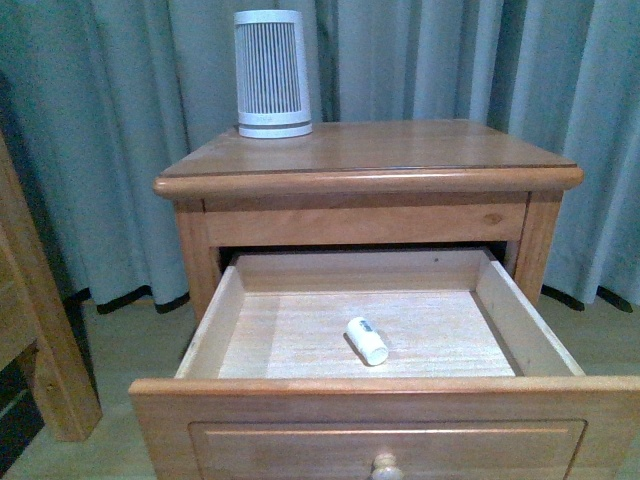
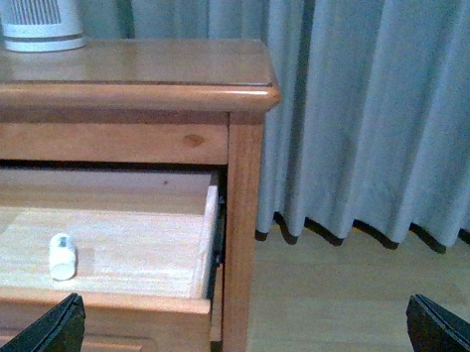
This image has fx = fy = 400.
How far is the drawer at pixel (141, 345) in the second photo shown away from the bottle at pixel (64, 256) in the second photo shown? About 14.8 cm
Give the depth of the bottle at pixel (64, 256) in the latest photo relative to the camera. About 40.1 cm
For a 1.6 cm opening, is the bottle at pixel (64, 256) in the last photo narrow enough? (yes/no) No
